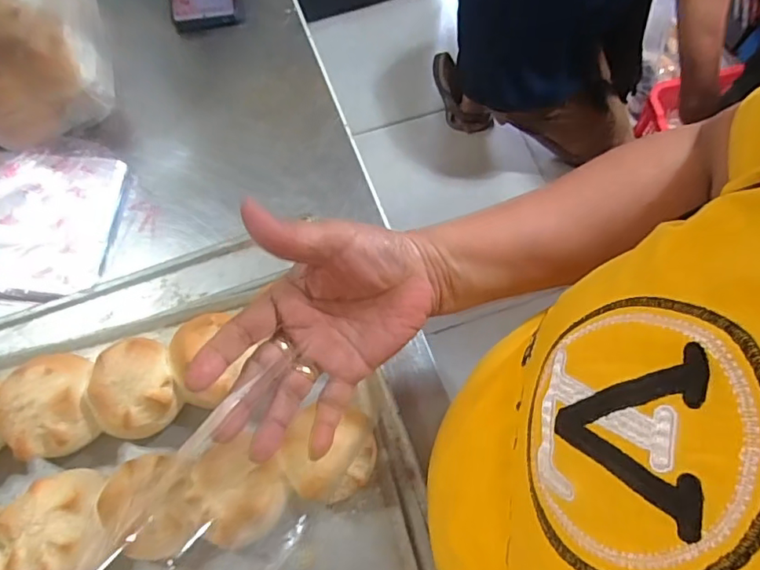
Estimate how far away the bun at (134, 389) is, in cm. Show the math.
Edges: (134, 336), (134, 441)
Real size ≈ 8.6 cm
Apparent size = 441 - 336 = 105 px
Focal length ≈ 540 px
Depth = focal length * real size / apparent size = 540 * 8.6 / 105 = 44.2 cm
